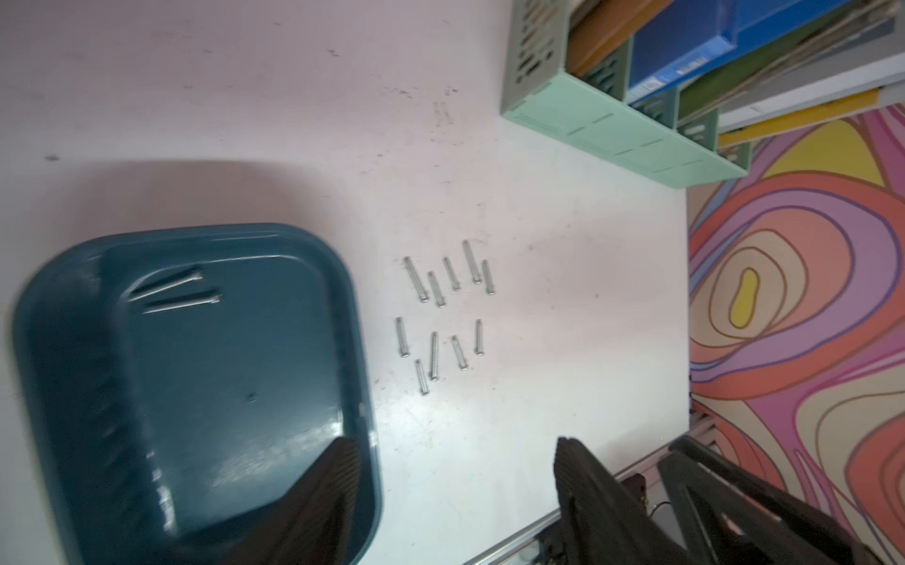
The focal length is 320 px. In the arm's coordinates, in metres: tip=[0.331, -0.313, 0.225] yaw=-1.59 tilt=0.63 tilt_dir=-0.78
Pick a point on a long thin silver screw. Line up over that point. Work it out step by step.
Long thin silver screw: pixel (407, 260)
Where the gripper would land: (356, 339)
Gap right in the picture ≈ 0.054 m
Gap up in the picture ≈ 0.059 m
Picture right, in the arm's axes = (cos(yaw), sin(yaw)) = (cos(-1.59), sin(-1.59)) = (-0.019, -1.000)
Picture up, in the arm's axes = (-sin(yaw), cos(yaw)) = (1.000, -0.019)
Move = gap right * picture right + gap up * picture up = 0.054 * (-0.019, -1.000) + 0.059 * (1.000, -0.019) = (0.058, -0.055) m
Goal = tip + move = (0.331, -0.313) + (0.058, -0.055) = (0.389, -0.368) m
Length of the move = sqrt(0.058^2 + (-0.055)^2) = 0.080 m
Already lined up (within 0.02 m)? 0.080 >= 0.02, so no
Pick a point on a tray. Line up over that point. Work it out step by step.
Tray: pixel (186, 407)
Where the gripper would land: (356, 339)
Gap right in the picture ≈ -0.115 m
Gap up in the picture ≈ -0.042 m
Picture right, in the arm's axes = (cos(yaw), sin(yaw)) = (cos(-1.59), sin(-1.59)) = (-0.019, -1.000)
Picture up, in the arm's axes = (-sin(yaw), cos(yaw)) = (1.000, -0.019)
Move = gap right * picture right + gap up * picture up = -0.115 * (-0.019, -1.000) + (-0.042) * (1.000, -0.019) = (-0.040, 0.116) m
Goal = tip + move = (0.331, -0.313) + (-0.040, 0.116) = (0.291, -0.197) m
Length of the move = sqrt((-0.040)^2 + 0.116^2) = 0.123 m
Already lined up (within 0.02 m)? 0.123 >= 0.02, so no
